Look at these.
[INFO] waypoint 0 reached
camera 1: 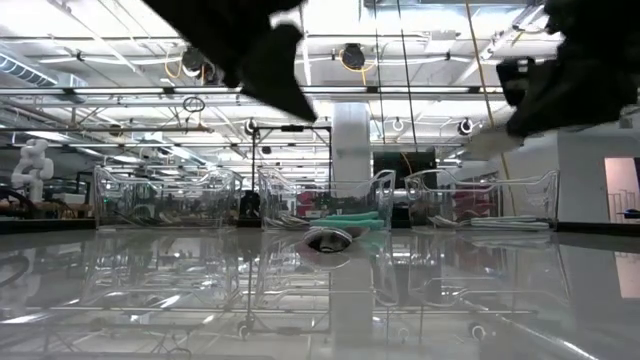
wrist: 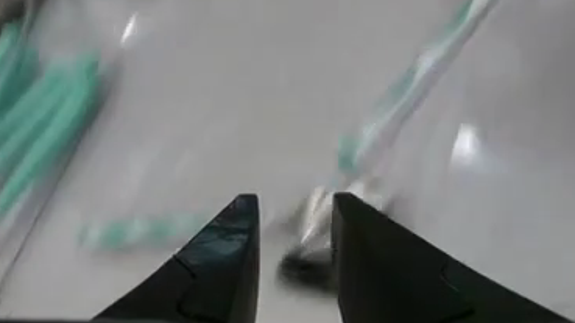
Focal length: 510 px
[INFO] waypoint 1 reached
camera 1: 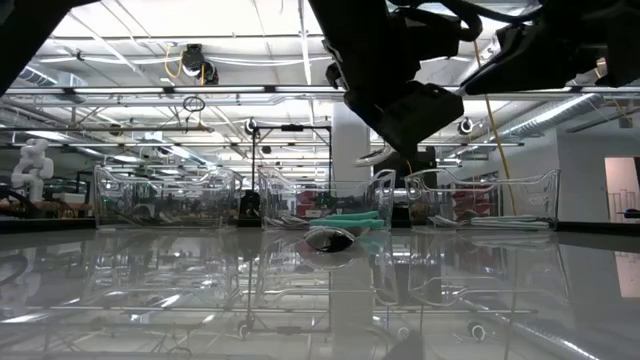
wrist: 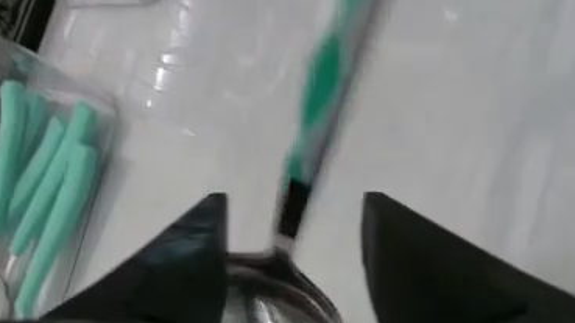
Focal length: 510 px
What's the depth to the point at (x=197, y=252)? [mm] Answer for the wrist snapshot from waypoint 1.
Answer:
76mm.
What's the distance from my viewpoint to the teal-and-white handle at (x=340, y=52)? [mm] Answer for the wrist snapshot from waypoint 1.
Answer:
238mm.
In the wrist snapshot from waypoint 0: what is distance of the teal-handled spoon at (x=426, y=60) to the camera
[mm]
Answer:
285mm.
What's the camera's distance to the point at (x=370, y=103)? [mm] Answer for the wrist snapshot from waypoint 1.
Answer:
222mm.
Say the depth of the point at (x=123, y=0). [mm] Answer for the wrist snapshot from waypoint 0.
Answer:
415mm.
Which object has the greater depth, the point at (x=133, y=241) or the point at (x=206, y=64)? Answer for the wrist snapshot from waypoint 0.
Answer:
The point at (x=206, y=64).
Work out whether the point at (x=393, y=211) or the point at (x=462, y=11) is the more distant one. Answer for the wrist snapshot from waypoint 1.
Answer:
The point at (x=462, y=11).
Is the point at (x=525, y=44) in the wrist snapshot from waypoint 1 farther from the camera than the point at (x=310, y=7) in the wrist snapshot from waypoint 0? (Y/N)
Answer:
N.
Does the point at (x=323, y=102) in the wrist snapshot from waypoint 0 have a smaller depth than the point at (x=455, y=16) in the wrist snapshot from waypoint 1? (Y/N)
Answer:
N.
